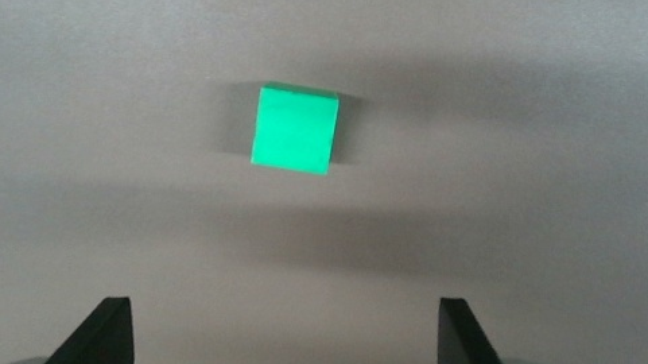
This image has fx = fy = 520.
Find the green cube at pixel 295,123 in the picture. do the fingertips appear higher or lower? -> Lower.
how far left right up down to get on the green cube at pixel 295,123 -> 0.001 m to the right / 0.060 m up.
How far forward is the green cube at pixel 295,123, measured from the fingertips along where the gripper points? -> 0.071 m.
